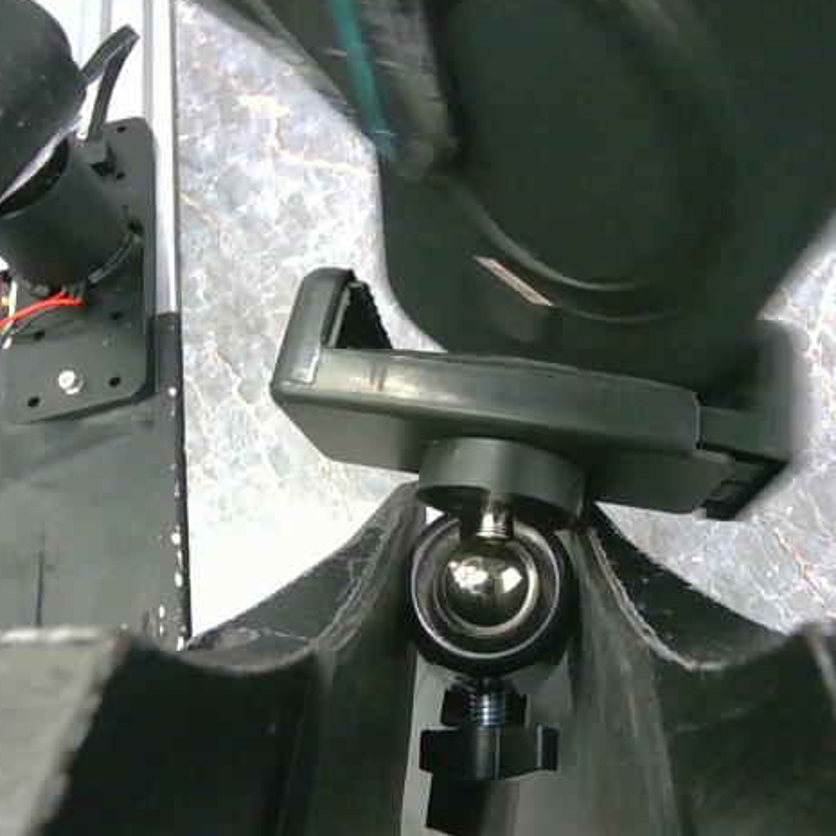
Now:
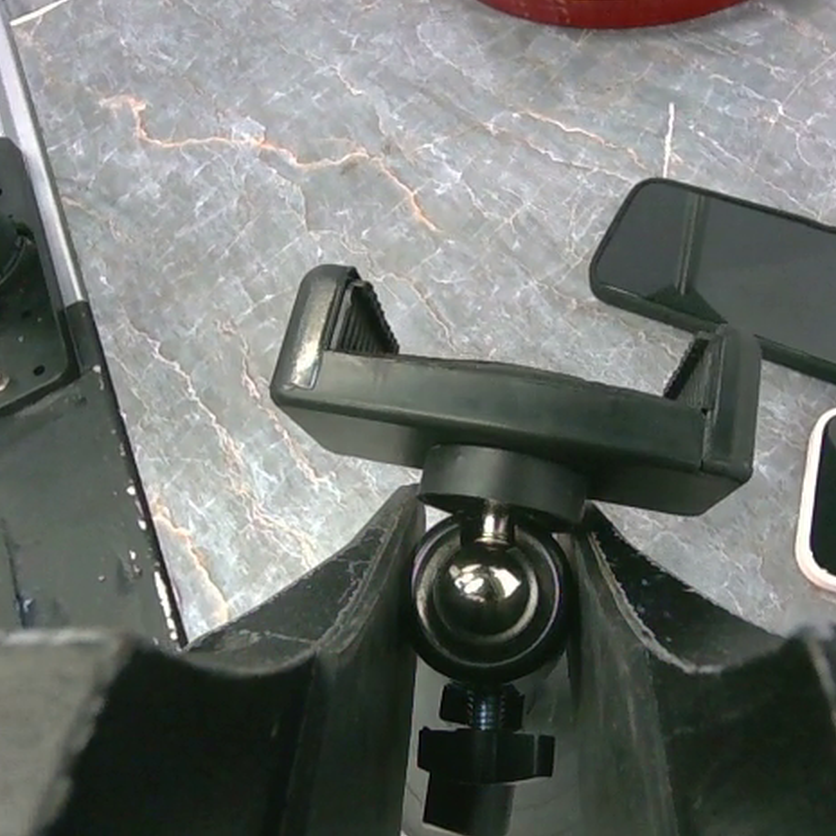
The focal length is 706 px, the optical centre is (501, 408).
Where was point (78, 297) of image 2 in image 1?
[171, 307]
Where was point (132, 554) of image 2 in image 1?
[161, 610]
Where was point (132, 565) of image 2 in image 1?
[158, 622]
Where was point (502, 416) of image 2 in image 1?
moved
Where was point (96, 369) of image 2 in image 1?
[171, 392]
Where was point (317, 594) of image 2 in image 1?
on the gripper
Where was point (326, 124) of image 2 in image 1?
hidden
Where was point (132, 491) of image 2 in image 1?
[176, 539]
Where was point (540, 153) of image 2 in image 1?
hidden
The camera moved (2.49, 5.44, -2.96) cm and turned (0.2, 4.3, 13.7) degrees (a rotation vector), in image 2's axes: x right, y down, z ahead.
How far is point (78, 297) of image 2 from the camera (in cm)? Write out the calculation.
In image 1: (171, 307)
Lens distortion: small
Without the rotation = (171, 307) rotated by (-0.2, -4.3, -13.7) degrees = (89, 396)
Parallax in y = 396 − 297 = 99 px
Pixels from centre = 396 − 408 = -12 px
Depth = (focal length × move down − pixels from centre × move ahead) / parallax = (706 × 5.44 − (-12) × (-2.96)) / 99 = (3840.64 − 35.52) / 99 = 3805.12 / 99 = 38.4 cm
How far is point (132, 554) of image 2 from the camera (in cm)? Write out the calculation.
In image 1: (161, 610)
Lens distortion: small
Without the rotation = (161, 610) rotated by (-0.2, -4.3, -13.7) degrees = (154, 704)
Parallax in y = 704 − 554 = 150 px
Pixels from centre = 704 − 408 = 296 px
Depth = (focal length × move down − pixels from centre × move ahead) / parallax = (706 × 5.44 − 296 × (-2.96)) / 150 = (3840.64 − (-876.16)) / 150 = 4716.8 / 150 = 31.4 cm
